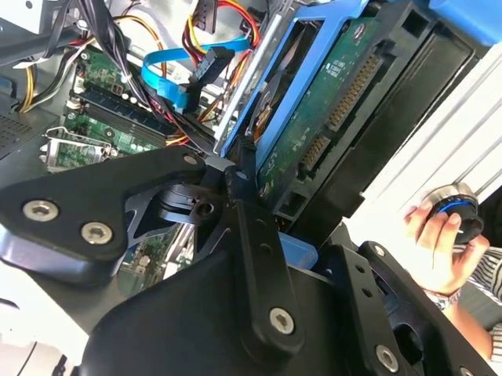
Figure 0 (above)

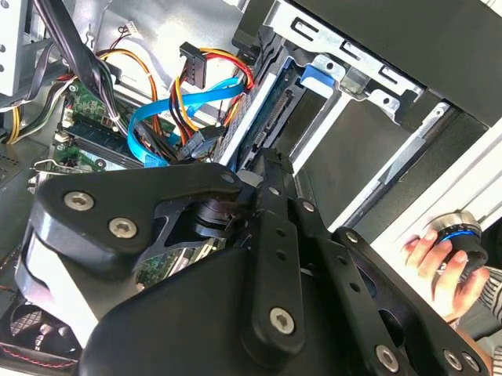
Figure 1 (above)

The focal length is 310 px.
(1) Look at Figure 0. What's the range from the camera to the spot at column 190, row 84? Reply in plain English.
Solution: 15.2 cm, roughly.
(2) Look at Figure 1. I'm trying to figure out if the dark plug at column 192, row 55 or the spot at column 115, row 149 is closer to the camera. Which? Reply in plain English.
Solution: Going with the dark plug at column 192, row 55.
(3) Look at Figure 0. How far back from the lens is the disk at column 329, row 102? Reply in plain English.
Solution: Estimated at 9.9 cm.
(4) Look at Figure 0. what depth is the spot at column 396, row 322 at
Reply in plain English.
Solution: Maybe 9.9 cm.
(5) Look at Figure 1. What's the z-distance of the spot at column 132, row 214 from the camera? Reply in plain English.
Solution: It's 7.5 cm away.
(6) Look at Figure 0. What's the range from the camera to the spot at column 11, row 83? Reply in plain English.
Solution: Around 33.6 cm.
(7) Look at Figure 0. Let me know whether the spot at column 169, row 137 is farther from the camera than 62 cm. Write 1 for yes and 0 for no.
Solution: 0
